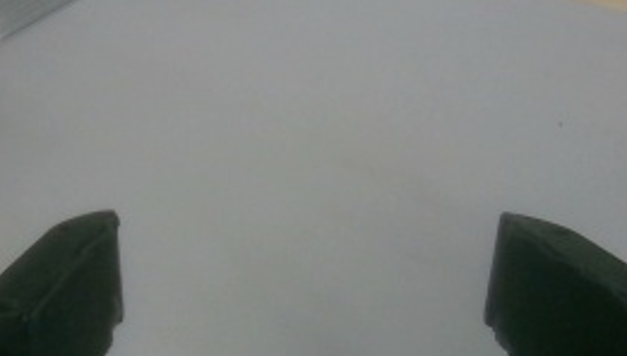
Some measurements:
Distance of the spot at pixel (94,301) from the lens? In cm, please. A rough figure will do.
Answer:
About 8 centimetres
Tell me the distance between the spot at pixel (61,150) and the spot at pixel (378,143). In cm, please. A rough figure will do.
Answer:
About 17 centimetres
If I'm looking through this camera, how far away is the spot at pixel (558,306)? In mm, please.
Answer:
About 84 millimetres
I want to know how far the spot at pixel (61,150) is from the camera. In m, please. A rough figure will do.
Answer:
About 0.28 metres
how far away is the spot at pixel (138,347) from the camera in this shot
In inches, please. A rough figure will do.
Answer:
About 8 inches
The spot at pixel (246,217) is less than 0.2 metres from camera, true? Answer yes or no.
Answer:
No
